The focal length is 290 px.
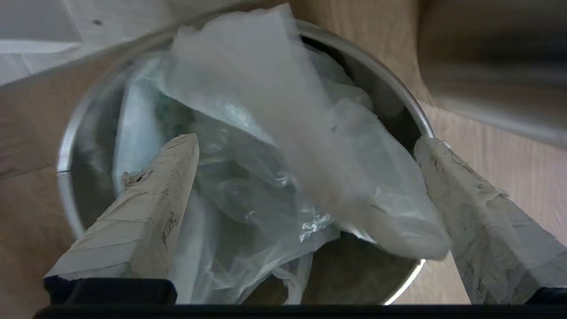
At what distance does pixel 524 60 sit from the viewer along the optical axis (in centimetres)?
24.0

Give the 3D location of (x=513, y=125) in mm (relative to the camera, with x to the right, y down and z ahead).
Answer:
(248, -39, 302)

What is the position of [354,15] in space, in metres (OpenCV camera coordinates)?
(0.098, -0.202, 0.389)

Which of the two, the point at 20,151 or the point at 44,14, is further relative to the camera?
the point at 20,151

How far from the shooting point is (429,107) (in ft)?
1.41

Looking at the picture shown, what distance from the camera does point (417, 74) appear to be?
16.38 inches

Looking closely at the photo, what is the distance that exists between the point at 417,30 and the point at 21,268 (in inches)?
32.36

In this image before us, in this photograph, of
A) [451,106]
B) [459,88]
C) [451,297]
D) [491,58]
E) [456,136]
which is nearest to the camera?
[491,58]

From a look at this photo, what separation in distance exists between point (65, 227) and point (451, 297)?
2.473 feet

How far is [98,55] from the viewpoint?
0.41 meters

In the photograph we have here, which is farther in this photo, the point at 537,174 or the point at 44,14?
the point at 537,174

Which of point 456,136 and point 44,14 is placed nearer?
point 44,14

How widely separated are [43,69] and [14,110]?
0.294ft

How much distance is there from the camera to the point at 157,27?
0.40 meters

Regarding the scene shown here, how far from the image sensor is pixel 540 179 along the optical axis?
469 mm

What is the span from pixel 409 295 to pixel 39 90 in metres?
0.73

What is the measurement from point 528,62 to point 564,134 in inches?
2.83

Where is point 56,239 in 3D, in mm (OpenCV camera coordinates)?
(-426, 146, 534)

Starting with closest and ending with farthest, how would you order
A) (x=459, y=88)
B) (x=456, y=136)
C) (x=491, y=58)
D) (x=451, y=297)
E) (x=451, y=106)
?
(x=491, y=58)
(x=459, y=88)
(x=451, y=106)
(x=456, y=136)
(x=451, y=297)

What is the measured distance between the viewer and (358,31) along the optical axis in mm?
396

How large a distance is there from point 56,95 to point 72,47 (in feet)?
0.28

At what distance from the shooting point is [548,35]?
0.21m

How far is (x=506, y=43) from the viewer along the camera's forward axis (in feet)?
0.82
